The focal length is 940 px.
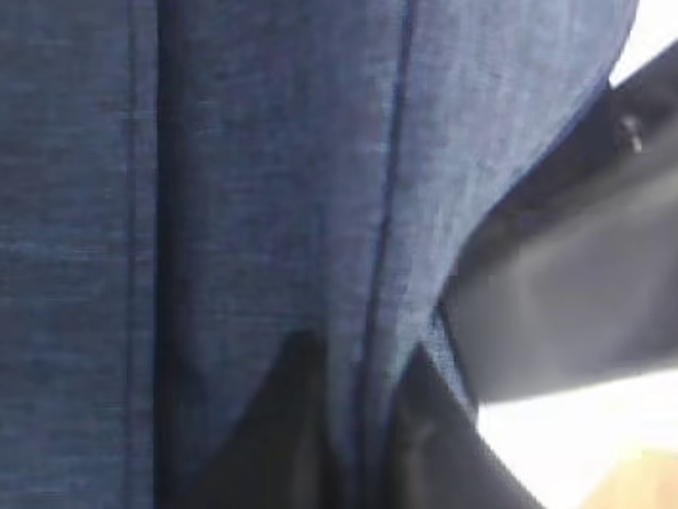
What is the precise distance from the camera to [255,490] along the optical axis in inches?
3.26

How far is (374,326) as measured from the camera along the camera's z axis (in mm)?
97

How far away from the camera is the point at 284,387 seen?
10.4 cm

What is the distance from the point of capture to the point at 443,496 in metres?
0.082

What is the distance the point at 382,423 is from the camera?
9.6cm

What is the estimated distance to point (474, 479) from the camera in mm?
84

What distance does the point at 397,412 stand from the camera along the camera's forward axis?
96mm

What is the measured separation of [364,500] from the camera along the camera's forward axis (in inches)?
3.64
